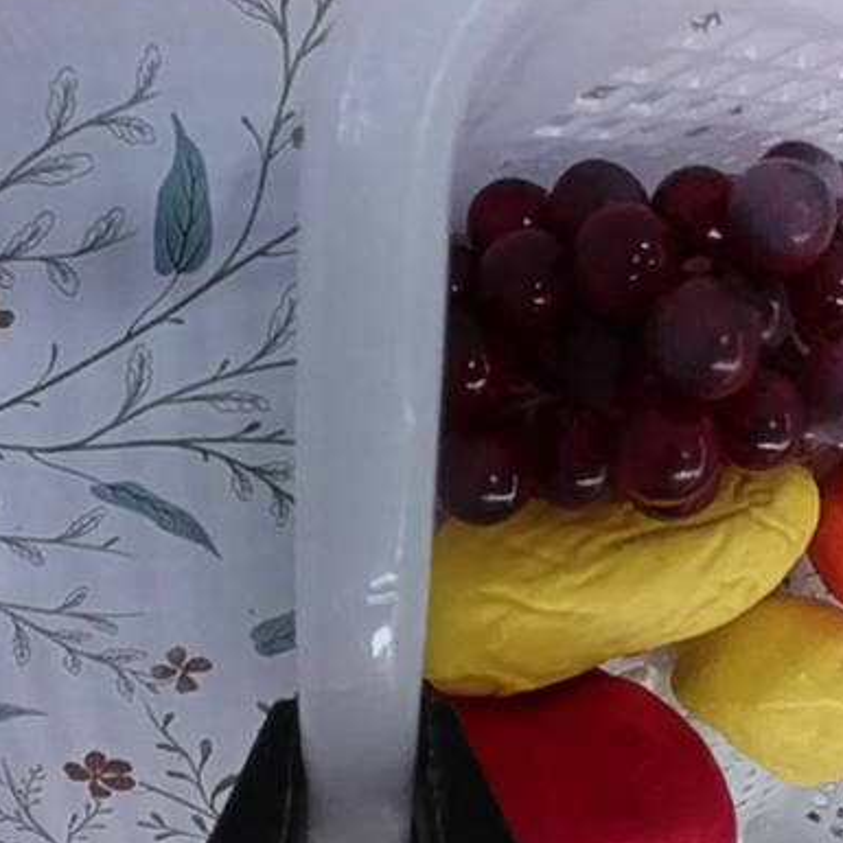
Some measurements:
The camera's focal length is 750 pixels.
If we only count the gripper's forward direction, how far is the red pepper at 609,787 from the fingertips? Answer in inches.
Approximately 0.3 inches
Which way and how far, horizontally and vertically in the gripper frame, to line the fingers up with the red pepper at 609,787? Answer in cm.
Right: 4.7 centimeters, down: 3.6 centimeters
